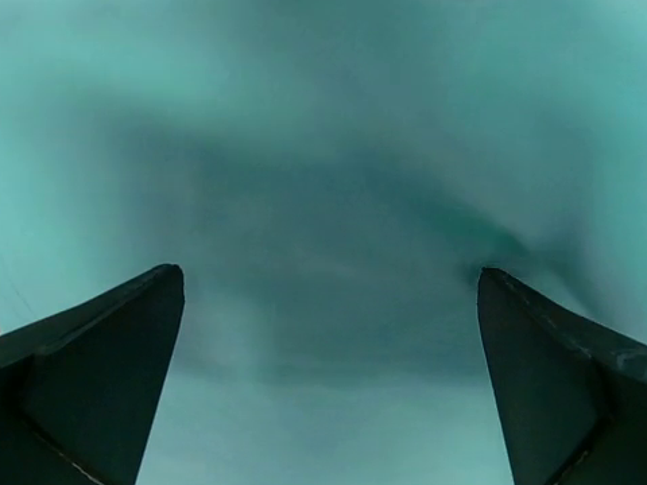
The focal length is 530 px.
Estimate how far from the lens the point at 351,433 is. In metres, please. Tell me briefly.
The camera sees the point at 351,433 at a depth of 0.195 m.
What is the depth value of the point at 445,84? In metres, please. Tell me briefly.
The distance between the lens and the point at 445,84 is 0.123 m.
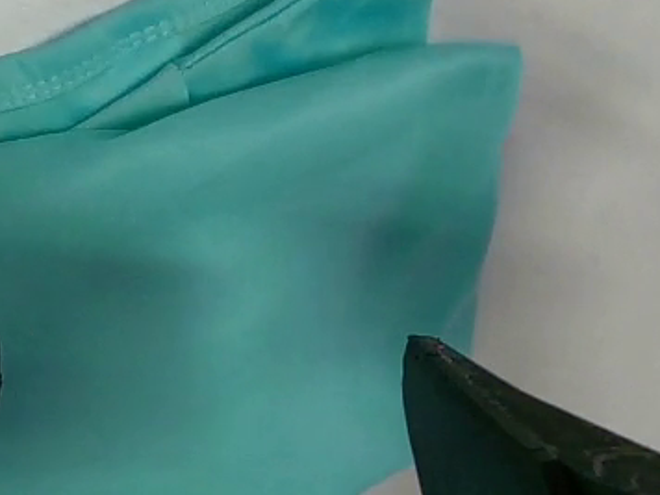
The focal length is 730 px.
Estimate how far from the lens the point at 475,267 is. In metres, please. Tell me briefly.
The camera sees the point at 475,267 at a depth of 0.306 m.
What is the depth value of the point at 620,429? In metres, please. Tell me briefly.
The distance between the lens and the point at 620,429 is 0.540 m.
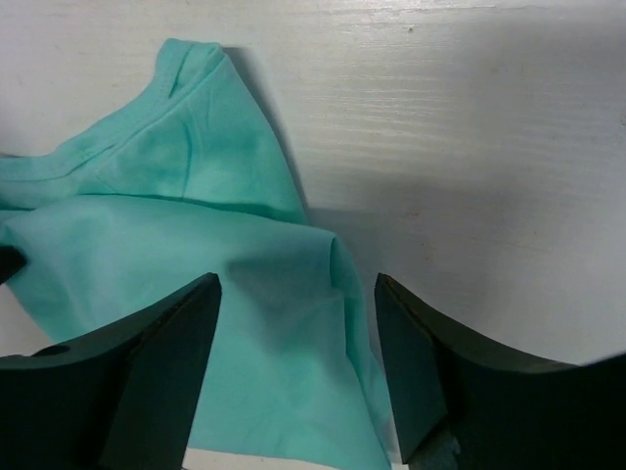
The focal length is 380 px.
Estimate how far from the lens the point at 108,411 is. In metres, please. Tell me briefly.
The camera sees the point at 108,411 at a depth of 0.067 m.
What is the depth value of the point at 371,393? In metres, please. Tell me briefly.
The distance between the lens and the point at 371,393 is 0.202 m.
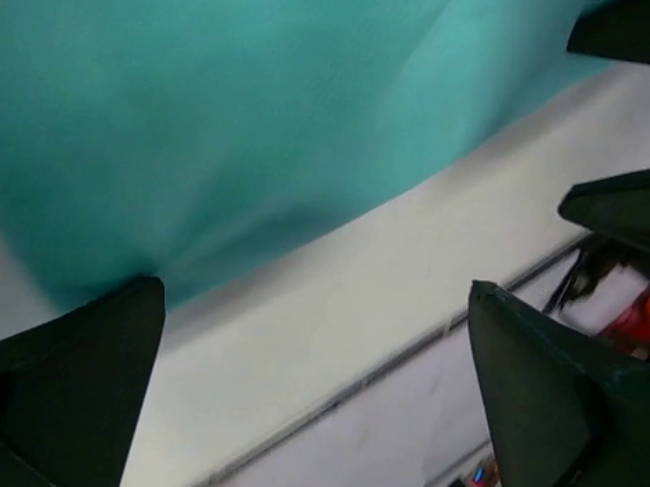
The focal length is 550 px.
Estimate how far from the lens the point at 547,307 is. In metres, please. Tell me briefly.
The camera sees the point at 547,307 at a depth of 0.445 m.
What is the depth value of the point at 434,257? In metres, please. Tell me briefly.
The distance between the lens and the point at 434,257 is 0.270 m.
